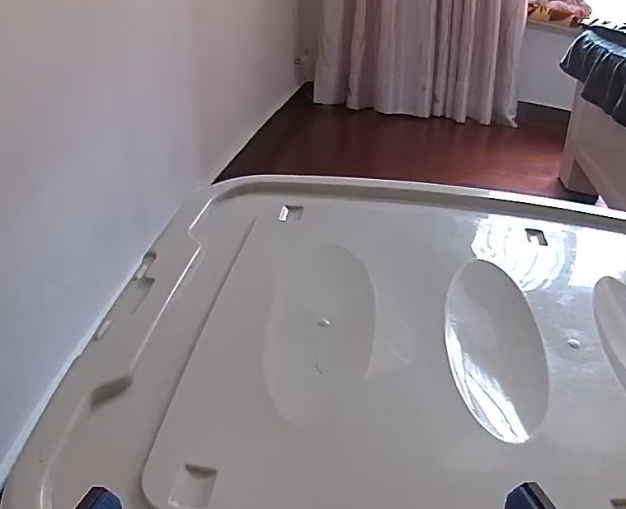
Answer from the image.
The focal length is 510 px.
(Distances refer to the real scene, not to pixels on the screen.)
A straight line from the spot at pixel x=214, y=338 to the spot at pixel x=569, y=490 would be 23 centimeters long.
As the crow flies, the spot at pixel x=520, y=162 to the spot at pixel x=600, y=242 is 127 centimeters.
Seen from the camera, the spot at pixel x=569, y=490 lies at a depth of 21 centimeters.
